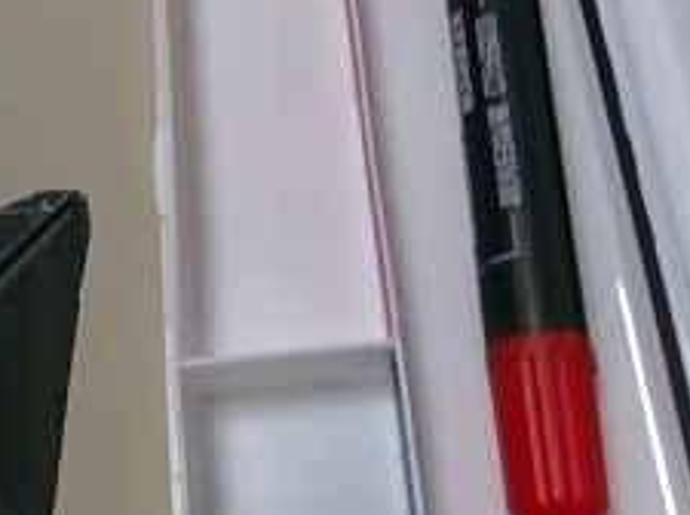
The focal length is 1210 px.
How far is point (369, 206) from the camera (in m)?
0.224
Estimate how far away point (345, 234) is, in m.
0.222
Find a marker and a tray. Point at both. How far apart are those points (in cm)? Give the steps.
Marker: pixel (516, 231), depth ≈ 20.9 cm
Tray: pixel (253, 47), depth ≈ 24.2 cm
Gap in the image plane ≈ 5.9 cm
Depth gap = 24.2 - 20.9 = 3.3 cm
Total distance = √(gap in the image plane² + depth gap²) = √(5.9² + 3.3²) = 6.8 cm
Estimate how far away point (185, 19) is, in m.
0.245
